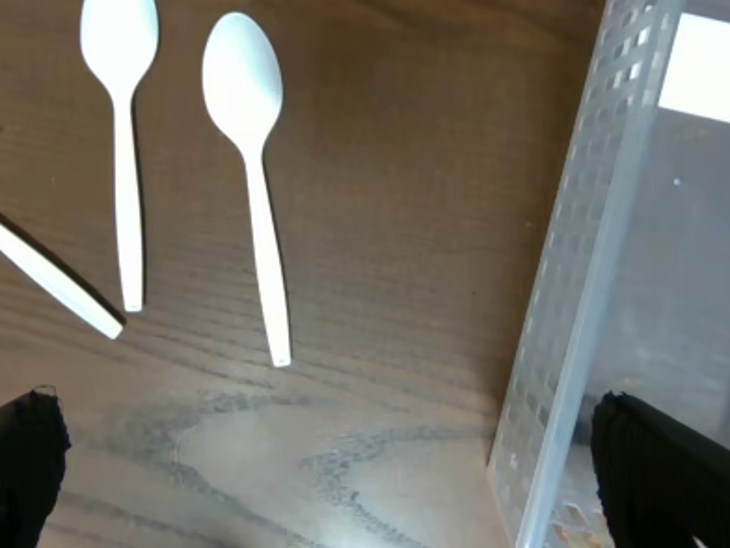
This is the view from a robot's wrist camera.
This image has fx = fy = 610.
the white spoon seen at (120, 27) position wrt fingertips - 9.5 cm to the left; 2.6 cm up; 22.4 cm forward
